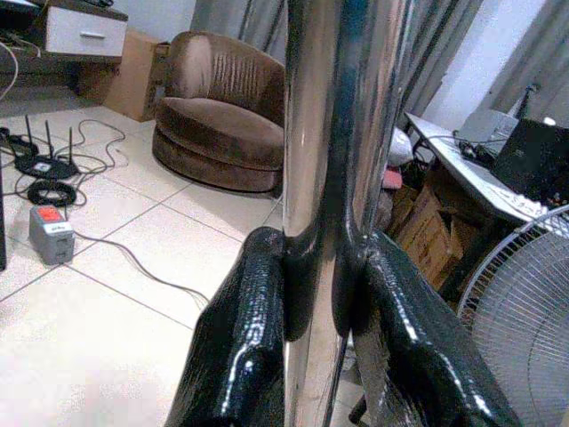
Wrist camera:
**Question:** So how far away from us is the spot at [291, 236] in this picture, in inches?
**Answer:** Approximately 3.1 inches.

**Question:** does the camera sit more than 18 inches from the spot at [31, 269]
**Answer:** Yes.

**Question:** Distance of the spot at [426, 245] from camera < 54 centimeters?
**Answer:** No.

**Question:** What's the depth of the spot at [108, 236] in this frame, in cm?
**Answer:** Approximately 125.0 centimeters.

